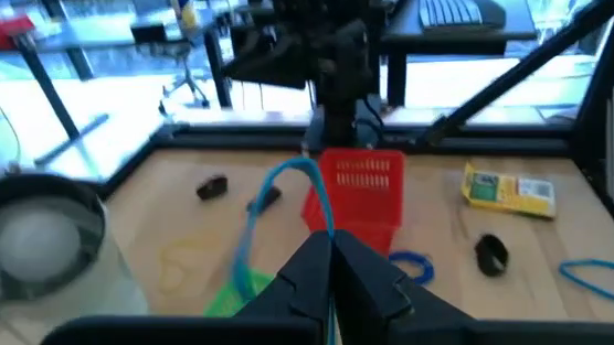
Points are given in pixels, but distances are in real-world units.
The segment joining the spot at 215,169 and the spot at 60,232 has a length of 34.0cm.
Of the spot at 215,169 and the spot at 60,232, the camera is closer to the spot at 60,232.
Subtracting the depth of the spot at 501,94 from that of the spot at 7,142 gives 220.8cm.
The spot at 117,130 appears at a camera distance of 268.1cm.
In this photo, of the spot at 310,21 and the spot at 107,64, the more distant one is the spot at 107,64.
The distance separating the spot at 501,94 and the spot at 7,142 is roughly 343.4cm.
